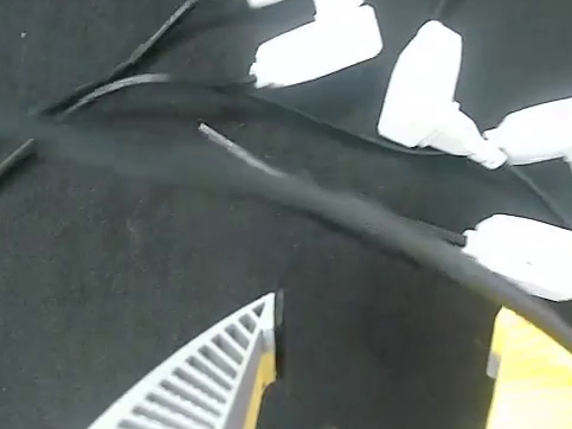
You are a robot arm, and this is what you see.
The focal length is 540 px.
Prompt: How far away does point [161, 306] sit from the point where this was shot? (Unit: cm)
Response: I'd say 21.5 centimetres.

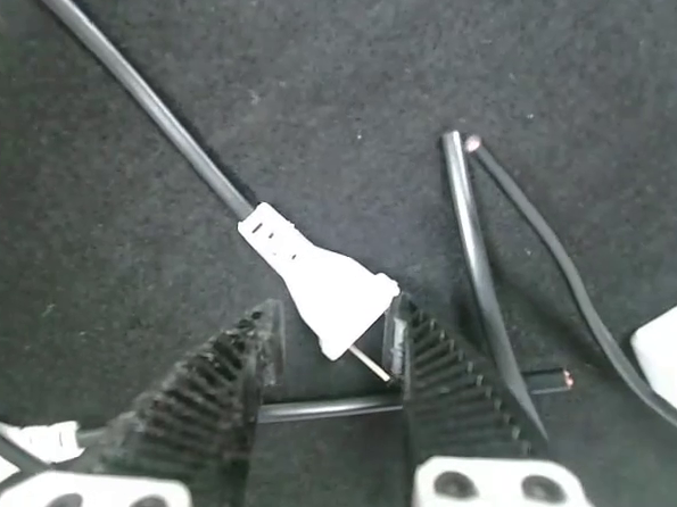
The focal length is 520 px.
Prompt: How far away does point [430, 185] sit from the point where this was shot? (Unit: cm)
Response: I'd say 12.6 centimetres.

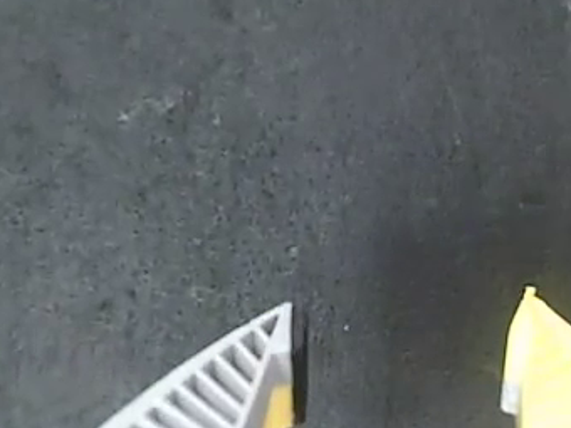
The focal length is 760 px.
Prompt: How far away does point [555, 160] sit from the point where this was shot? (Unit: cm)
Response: I'd say 14.3 centimetres.

